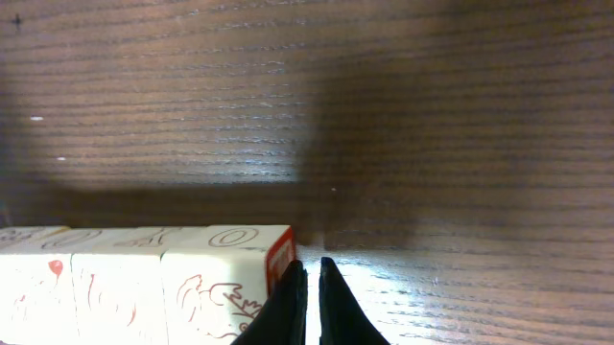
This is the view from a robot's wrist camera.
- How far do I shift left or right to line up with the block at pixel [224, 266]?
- Left by 0.8 inches.
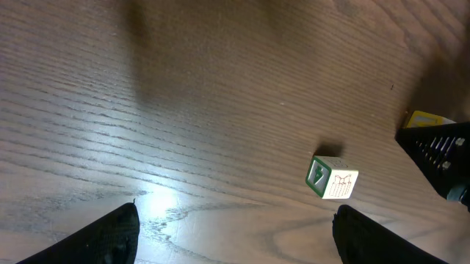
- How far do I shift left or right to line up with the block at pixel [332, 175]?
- Right by 3.2 inches.
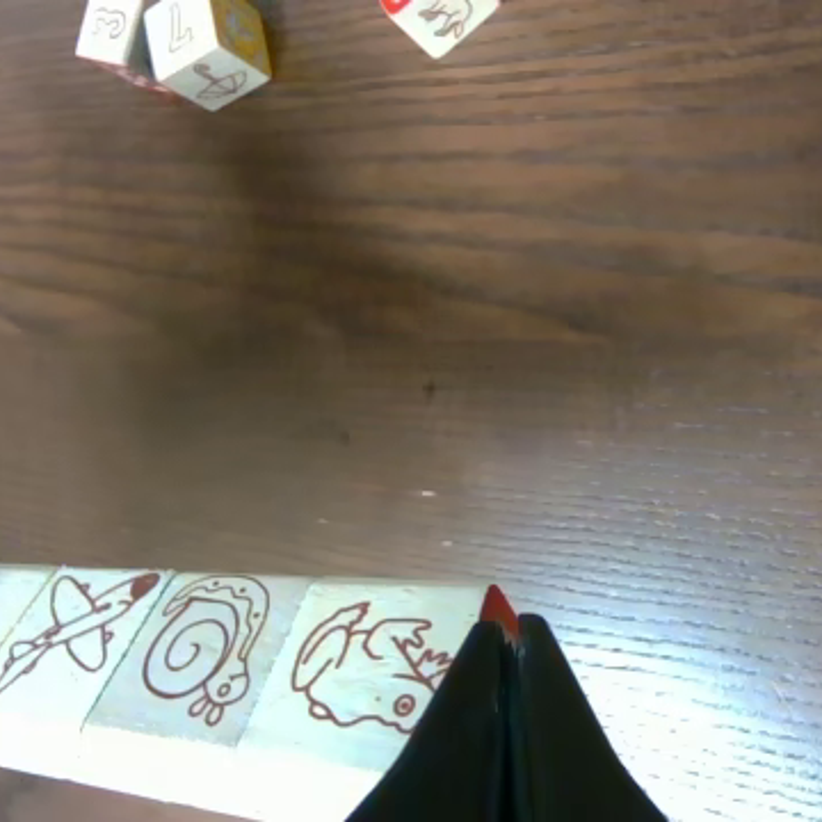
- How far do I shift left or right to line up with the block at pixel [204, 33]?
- Left by 3.9 inches.
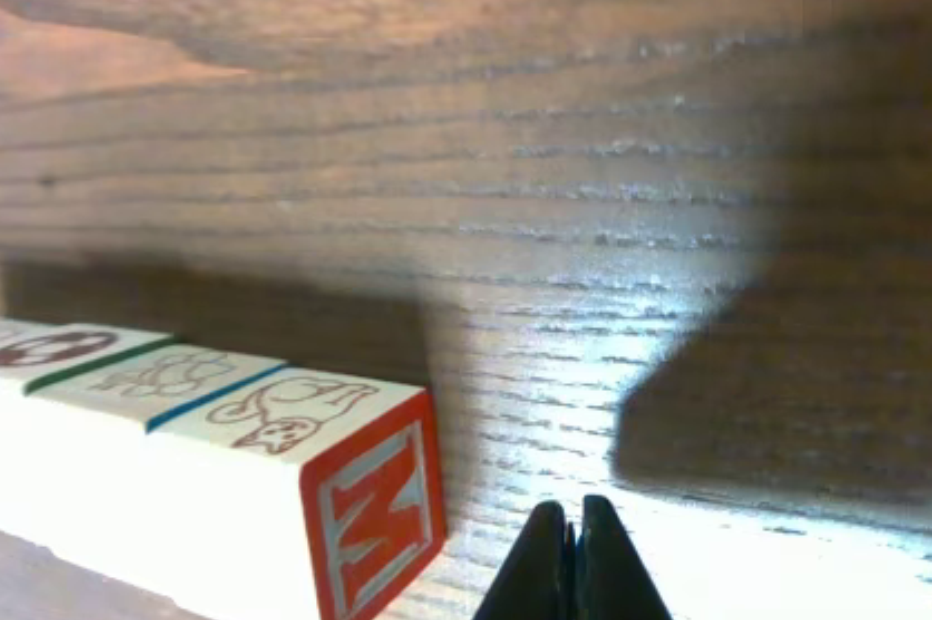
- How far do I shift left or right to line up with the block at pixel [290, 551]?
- Left by 1.4 inches.
